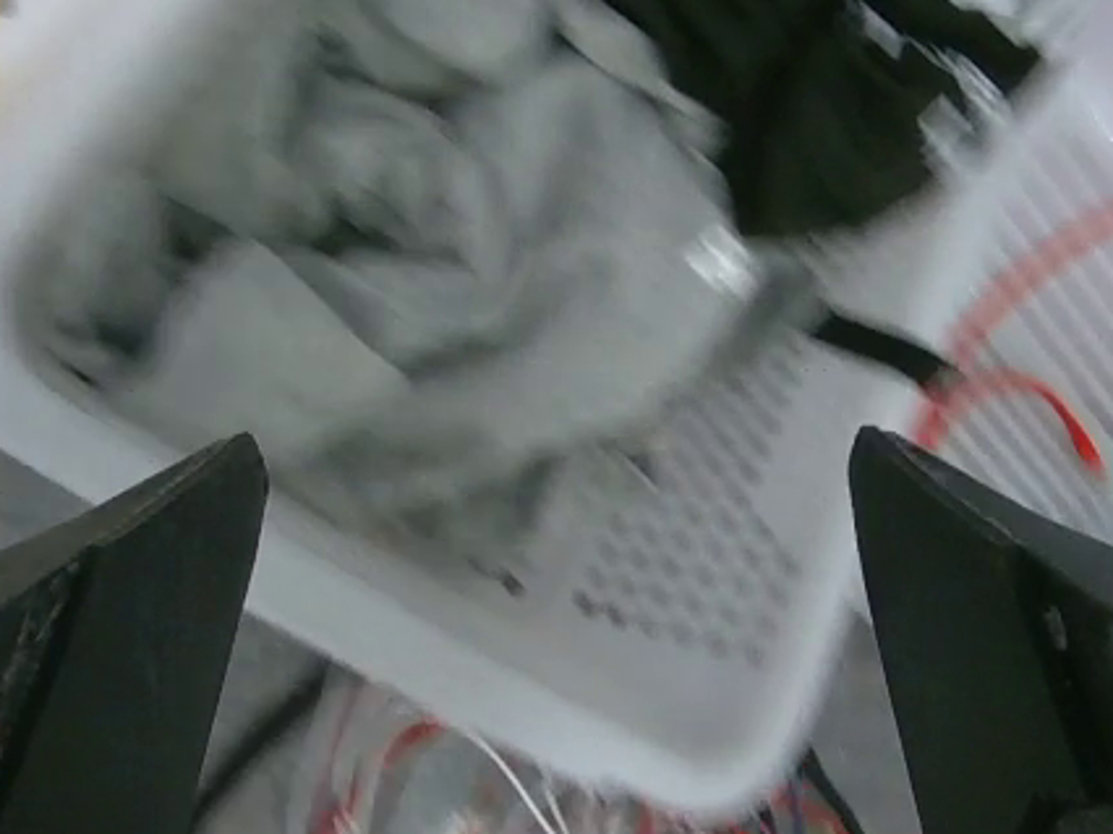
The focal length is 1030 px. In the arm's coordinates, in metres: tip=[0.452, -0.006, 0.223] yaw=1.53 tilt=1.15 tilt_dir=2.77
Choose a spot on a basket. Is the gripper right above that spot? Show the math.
Basket: at (646, 654)
Going straight down, the gripper lands at: (164, 481)
Error right in the image ≈ 0.137 m
Error up in the image ≈ -0.055 m
Image right, in the arm's axes = (cos(yaw), sin(yaw)) = (cos(1.53), sin(1.53)) = (0.041, 0.999)
Image up, in the arm's axes = (-sin(yaw), cos(yaw)) = (-0.999, 0.041)
Move = error right * image right + error up * image up = 0.137 * (0.041, 0.999) + (-0.055) * (-0.999, 0.041) = (0.061, 0.135) m
Target = tip + move = (0.452, -0.006) + (0.061, 0.135) = (0.513, 0.129) m
Length of the move = sqrt(0.061^2 + 0.135^2) = 0.148 m
Lined up (within 0.02 m)? 0.148 >= 0.02, so no
